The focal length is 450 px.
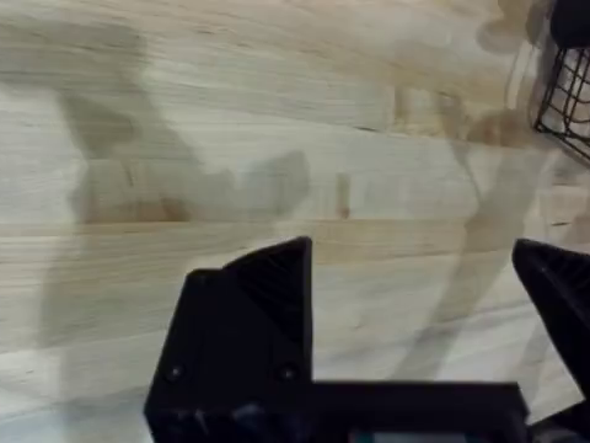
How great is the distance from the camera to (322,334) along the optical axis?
46.6 cm

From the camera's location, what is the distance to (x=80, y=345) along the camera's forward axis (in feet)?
1.133

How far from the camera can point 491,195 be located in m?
0.565

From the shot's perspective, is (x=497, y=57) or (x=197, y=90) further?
(x=497, y=57)

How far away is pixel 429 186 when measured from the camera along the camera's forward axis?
0.504 meters

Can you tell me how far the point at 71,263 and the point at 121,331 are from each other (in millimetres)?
67

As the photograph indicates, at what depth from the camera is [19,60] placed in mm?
293

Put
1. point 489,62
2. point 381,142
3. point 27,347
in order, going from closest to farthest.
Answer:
1. point 27,347
2. point 381,142
3. point 489,62

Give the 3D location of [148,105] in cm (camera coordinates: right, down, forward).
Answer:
(-10.8, -8.6, 33.7)

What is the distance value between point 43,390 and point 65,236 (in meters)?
0.118

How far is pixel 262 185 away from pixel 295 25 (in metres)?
0.139

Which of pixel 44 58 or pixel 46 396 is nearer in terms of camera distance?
pixel 44 58

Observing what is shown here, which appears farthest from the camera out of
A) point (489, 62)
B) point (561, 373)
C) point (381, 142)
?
point (561, 373)

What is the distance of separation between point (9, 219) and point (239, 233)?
0.167 m

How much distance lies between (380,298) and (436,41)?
283 millimetres

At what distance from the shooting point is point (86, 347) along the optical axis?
348 millimetres

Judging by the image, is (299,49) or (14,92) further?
(299,49)

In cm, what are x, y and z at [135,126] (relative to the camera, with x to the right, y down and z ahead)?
(-11.7, -7.0, 33.5)

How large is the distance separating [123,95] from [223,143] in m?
0.082

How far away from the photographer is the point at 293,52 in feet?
1.273

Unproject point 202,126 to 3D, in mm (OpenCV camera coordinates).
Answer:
(-73, -76, 360)

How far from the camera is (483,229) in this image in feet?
1.869

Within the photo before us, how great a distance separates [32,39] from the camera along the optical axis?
29.5 centimetres
